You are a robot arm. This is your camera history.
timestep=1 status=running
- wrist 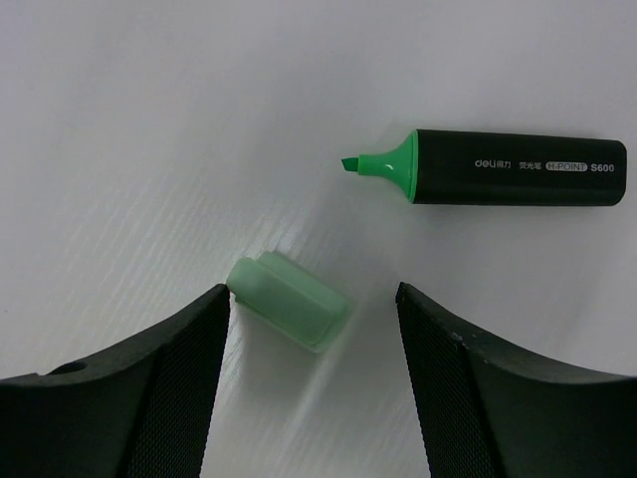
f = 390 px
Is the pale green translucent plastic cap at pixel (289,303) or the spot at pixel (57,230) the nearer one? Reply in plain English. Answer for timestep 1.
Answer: The pale green translucent plastic cap at pixel (289,303), I think.
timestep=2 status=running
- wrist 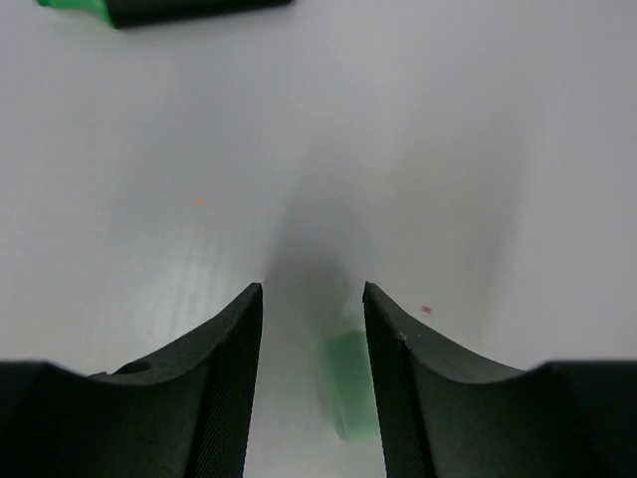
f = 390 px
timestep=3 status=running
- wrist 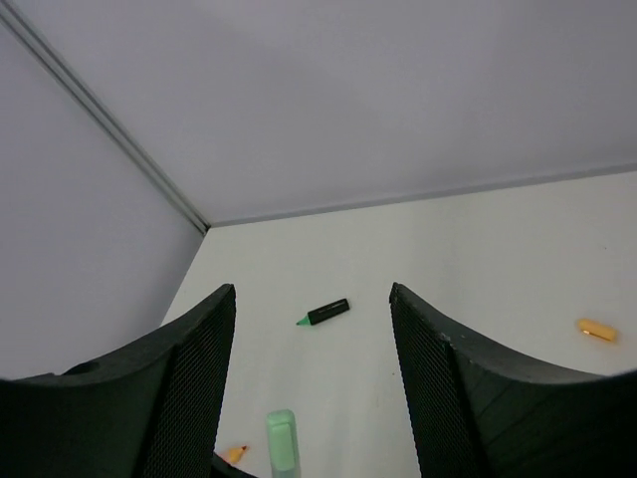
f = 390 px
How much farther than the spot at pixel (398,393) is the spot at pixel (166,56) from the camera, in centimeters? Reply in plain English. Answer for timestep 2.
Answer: About 7cm.
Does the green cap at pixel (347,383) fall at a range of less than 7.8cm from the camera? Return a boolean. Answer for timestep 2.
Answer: False
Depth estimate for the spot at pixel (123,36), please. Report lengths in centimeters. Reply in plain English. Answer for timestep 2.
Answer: Approximately 16cm.
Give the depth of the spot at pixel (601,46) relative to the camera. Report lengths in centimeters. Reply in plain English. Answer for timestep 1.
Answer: 15cm.
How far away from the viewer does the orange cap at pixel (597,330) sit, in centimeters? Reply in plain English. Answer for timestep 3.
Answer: It's 48cm away.
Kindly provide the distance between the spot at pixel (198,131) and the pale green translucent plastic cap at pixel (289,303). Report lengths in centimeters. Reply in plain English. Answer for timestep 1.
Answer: About 8cm apart.
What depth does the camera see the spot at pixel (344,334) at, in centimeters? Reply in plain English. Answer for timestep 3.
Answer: 65cm.
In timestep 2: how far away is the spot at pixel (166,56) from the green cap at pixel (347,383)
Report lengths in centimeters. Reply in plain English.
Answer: The distance is about 16cm.
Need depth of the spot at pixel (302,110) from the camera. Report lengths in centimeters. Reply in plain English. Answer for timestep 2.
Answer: I'd estimate 16cm.
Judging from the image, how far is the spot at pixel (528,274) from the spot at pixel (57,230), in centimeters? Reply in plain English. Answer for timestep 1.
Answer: I'd say 20cm.
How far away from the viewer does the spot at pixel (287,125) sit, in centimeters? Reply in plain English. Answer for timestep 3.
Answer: About 75cm.
